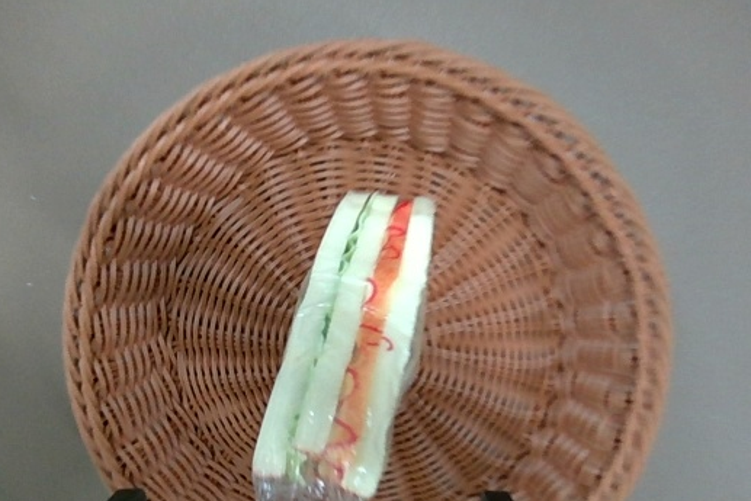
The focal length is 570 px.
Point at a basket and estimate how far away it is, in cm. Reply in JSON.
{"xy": [154, 253], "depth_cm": 29.8}
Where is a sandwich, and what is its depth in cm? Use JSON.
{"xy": [349, 346], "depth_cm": 21.2}
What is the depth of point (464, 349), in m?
0.31
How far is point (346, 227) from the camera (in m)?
0.24
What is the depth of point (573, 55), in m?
0.29
